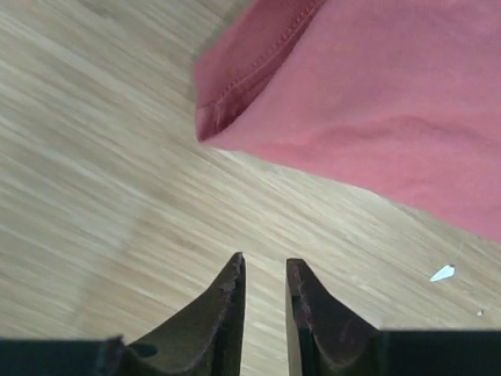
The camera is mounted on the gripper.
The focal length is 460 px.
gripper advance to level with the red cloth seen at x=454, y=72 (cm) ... 7.1
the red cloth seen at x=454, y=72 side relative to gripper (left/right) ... right
